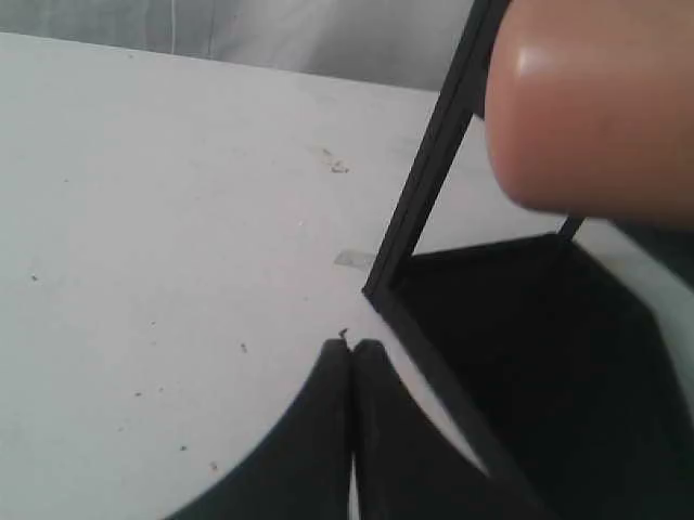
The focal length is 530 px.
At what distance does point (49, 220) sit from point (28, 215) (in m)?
0.014

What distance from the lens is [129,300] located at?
0.323 metres

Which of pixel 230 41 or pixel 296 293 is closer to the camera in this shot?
pixel 296 293

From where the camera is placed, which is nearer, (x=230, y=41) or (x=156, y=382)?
(x=156, y=382)

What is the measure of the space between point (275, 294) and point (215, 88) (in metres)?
0.359

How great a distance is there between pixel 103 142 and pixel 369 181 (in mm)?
249

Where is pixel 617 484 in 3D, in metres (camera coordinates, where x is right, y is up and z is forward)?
(0.150, -0.137, 0.297)

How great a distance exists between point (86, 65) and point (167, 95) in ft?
0.320

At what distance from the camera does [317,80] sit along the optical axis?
74.8 centimetres

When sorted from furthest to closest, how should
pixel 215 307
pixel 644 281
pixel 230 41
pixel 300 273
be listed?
pixel 230 41 > pixel 644 281 > pixel 300 273 > pixel 215 307

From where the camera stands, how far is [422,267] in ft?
1.268

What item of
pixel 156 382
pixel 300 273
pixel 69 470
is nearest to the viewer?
pixel 69 470

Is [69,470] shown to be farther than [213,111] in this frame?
No

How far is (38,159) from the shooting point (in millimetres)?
418

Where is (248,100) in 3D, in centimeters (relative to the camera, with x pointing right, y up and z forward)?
(-11.4, 16.1, 63.2)

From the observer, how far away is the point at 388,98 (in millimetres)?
776

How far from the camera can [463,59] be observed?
26.8 cm

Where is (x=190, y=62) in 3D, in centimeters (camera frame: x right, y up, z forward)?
(-19.6, 22.0, 67.9)

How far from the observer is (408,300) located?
36.5 centimetres

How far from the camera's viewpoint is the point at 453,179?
2.016 ft

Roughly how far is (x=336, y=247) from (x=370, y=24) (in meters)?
0.484

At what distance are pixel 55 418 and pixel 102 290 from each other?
9.0 cm

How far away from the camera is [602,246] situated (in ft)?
1.861
